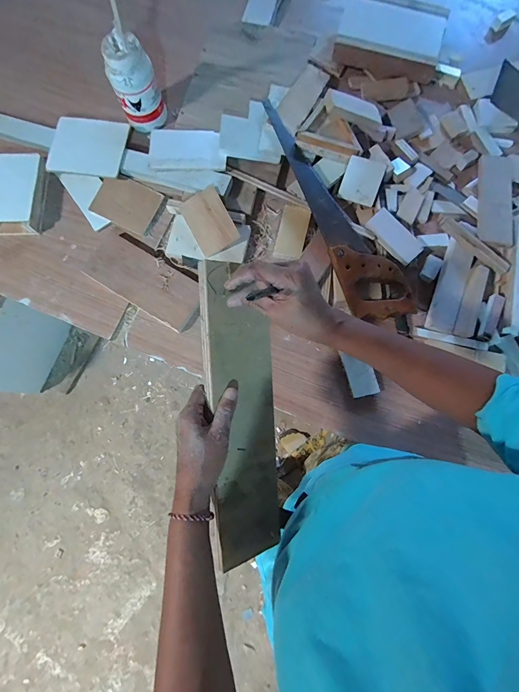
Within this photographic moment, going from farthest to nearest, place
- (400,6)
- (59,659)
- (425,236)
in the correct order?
(59,659), (400,6), (425,236)

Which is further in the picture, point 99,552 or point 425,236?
point 99,552

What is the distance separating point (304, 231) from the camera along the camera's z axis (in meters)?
0.59

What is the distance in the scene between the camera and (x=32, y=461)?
1.27m

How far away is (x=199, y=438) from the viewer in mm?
318

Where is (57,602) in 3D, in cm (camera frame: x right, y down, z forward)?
(-73.3, 92.9, 116.7)

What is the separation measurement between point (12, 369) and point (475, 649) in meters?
1.39

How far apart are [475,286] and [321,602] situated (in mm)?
534

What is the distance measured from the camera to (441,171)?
0.62m

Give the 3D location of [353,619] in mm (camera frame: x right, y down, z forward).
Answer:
(64, 186, 219)

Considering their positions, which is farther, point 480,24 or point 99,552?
point 99,552

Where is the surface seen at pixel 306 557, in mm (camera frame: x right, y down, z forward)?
(42, 187, 285)

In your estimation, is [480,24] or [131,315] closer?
[131,315]

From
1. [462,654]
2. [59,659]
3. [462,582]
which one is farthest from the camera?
[59,659]

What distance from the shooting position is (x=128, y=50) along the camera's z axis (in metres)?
0.53

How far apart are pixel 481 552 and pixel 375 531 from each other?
0.246ft

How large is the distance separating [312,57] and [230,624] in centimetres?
169.2

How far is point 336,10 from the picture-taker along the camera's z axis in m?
0.71

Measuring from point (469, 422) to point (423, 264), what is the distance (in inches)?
13.21

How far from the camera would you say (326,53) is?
67.1 cm

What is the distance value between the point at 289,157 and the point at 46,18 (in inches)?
25.59

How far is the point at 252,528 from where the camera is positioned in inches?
14.58

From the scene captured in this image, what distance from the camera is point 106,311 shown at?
580 millimetres
